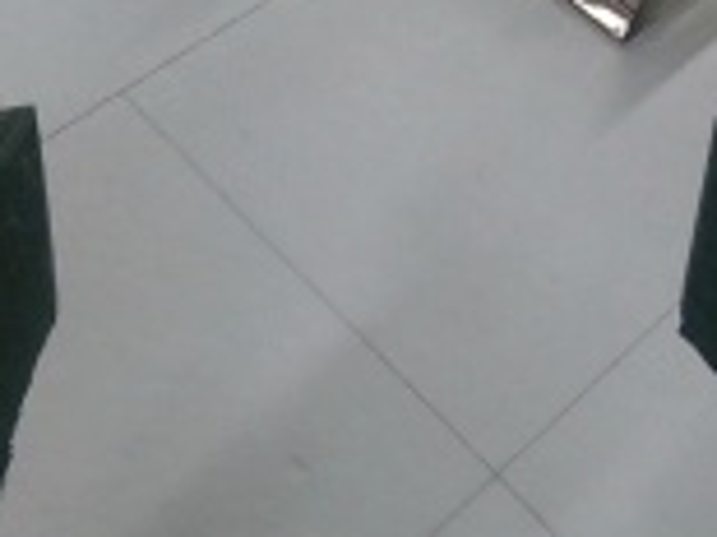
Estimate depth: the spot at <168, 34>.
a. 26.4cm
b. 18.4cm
b.
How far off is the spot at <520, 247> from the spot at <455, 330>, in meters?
0.019m
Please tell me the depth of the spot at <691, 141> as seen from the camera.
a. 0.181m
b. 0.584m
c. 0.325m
a.
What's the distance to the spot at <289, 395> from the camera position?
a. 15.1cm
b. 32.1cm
a.
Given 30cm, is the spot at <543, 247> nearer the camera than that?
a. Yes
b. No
a.
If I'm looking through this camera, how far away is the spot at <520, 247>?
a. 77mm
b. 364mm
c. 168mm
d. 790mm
c.
